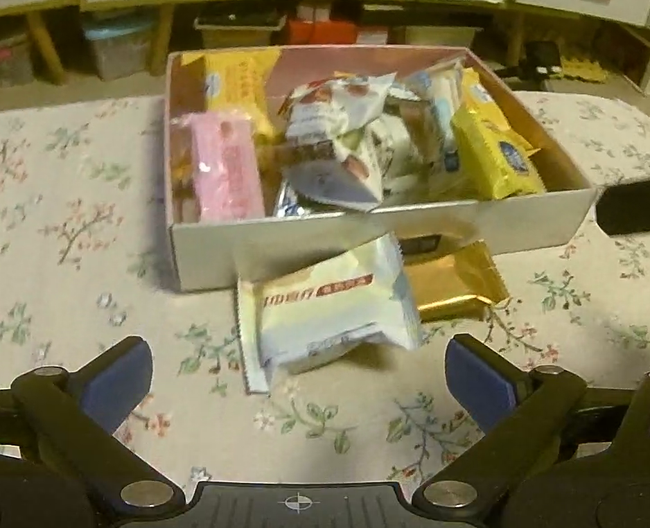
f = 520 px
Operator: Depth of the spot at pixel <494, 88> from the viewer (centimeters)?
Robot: ~38.0 cm
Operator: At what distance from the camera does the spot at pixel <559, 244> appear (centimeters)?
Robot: ~32.0 cm
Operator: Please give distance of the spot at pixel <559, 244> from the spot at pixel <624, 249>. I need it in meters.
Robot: ~0.058 m
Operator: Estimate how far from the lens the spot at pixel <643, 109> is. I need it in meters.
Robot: ~1.211 m
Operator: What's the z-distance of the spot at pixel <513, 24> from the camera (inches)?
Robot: ~44.5 in
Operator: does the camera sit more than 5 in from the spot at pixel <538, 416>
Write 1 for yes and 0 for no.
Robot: 0
